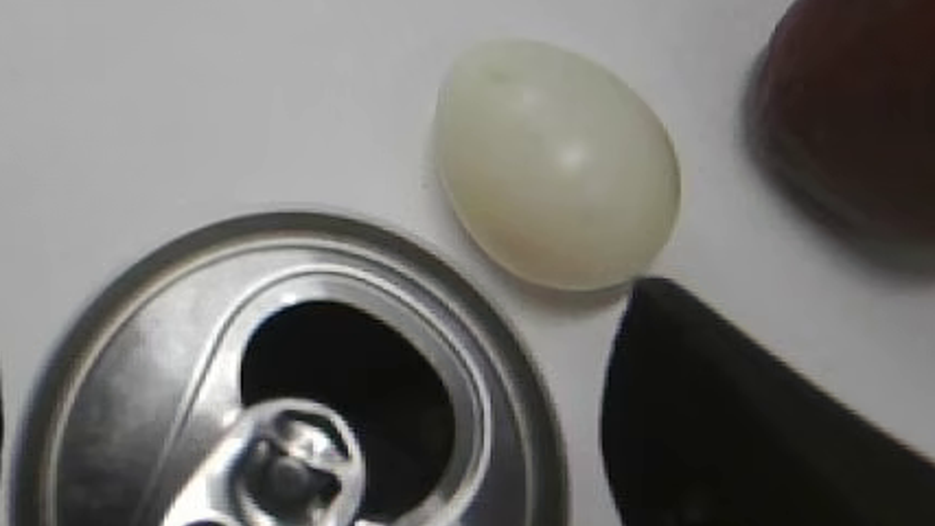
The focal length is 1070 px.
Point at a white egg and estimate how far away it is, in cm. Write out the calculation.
Location: (559, 161)
Edges: (436, 110), (673, 229)
Apparent size = √((673 - 436)² + (229 - 110)²) = 265 px
Physical size ≈ 5.4 cm
Distance from the camera = focal length × physical size / apparent size = 1070 × 5.4 / 265 = 21.8 cm
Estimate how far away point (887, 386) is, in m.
0.235
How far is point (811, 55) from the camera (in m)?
0.224
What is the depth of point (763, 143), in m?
0.252
